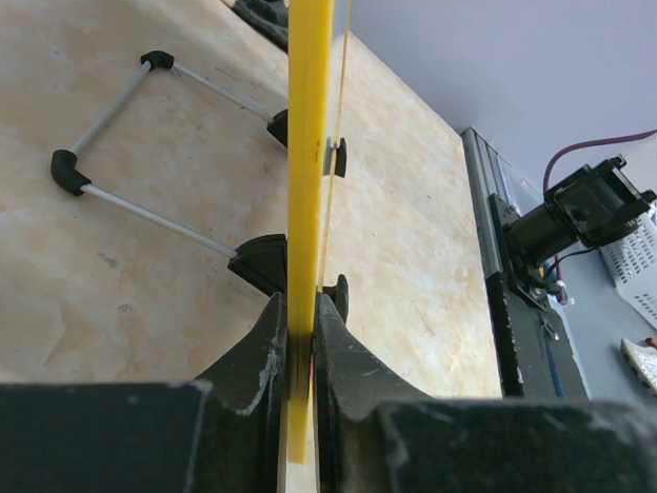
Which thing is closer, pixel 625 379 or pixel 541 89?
pixel 625 379

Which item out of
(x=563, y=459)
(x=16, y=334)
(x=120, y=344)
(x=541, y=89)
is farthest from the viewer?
(x=541, y=89)

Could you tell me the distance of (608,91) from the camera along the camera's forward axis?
77.1 cm

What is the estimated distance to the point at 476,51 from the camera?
2.477 ft

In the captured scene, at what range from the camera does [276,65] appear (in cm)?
44.7

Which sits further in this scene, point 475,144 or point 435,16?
point 475,144

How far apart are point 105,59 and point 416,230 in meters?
0.303

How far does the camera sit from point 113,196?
0.224m

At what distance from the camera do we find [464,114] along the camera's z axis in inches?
32.54

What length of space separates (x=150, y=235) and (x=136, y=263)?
2.1 cm

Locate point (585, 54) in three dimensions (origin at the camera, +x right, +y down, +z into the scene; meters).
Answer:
(0.406, -0.304, 0.739)

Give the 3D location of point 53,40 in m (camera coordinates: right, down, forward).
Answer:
(-0.165, -0.123, 0.259)

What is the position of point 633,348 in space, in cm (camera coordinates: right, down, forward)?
(43.1, 14.4, 66.7)

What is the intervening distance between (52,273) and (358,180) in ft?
0.954

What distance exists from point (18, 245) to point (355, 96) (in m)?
0.435

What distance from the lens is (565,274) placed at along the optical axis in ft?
2.315

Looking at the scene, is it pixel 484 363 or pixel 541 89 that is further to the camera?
pixel 541 89

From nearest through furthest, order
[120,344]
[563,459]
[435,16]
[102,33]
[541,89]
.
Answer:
[563,459] < [120,344] < [102,33] < [435,16] < [541,89]

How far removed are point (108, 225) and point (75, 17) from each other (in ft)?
0.539

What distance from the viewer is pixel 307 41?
6.5 cm

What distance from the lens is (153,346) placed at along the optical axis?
20.0 cm

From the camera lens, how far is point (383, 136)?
1.754 feet

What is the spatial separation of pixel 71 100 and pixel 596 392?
0.579 meters
